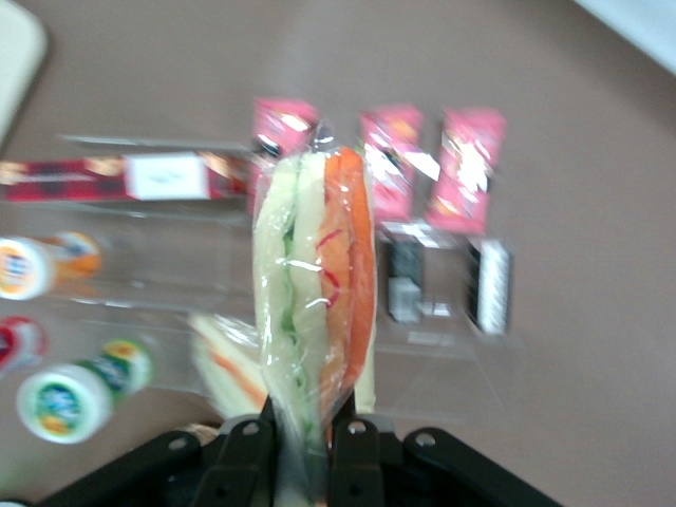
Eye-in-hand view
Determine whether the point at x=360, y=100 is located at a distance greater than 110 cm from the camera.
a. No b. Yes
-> a.
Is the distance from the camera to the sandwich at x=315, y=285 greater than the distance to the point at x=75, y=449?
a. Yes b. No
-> b.
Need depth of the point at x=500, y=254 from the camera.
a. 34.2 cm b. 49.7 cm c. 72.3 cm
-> a.
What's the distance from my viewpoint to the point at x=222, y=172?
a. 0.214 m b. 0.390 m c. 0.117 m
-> b.
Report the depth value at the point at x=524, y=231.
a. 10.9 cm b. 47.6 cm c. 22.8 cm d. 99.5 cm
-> b.
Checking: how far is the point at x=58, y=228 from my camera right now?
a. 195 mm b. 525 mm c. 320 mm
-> b.
